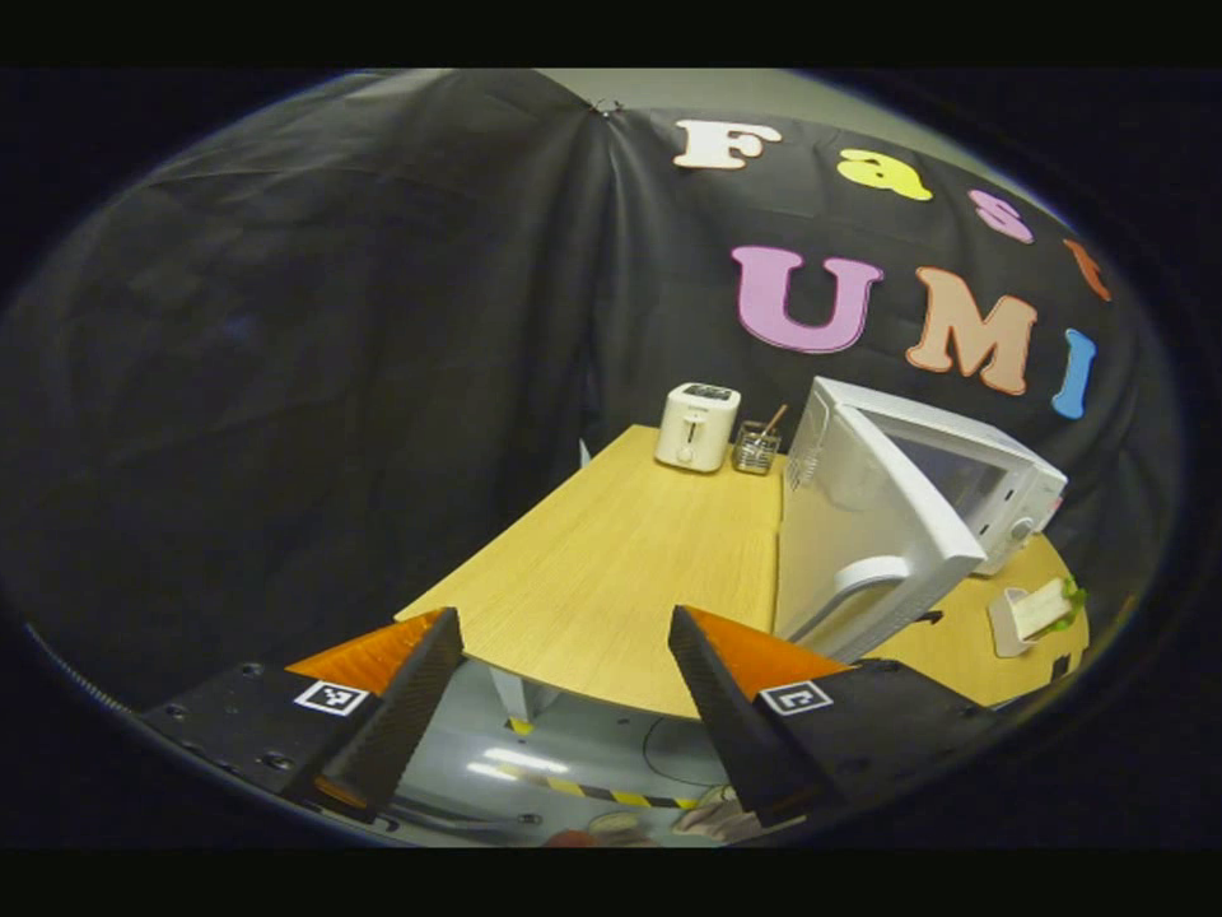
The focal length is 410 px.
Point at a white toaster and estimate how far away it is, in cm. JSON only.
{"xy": [698, 427], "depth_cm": 65.9}
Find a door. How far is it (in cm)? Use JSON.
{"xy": [856, 534], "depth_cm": 26.2}
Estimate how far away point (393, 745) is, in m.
0.069
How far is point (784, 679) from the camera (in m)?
0.083
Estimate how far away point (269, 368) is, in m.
0.334
